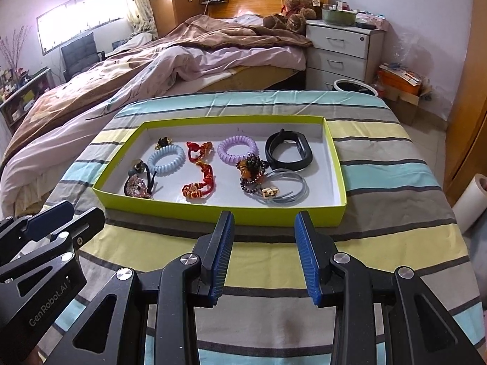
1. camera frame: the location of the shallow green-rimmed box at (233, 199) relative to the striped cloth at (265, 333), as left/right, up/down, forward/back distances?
Left 3.3 cm, up 9.0 cm, forward 10.0 cm
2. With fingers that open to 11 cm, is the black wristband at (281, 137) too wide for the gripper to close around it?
No
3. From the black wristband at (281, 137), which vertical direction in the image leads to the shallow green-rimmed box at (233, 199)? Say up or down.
Down
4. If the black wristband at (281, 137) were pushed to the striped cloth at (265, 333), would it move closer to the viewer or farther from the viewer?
Closer
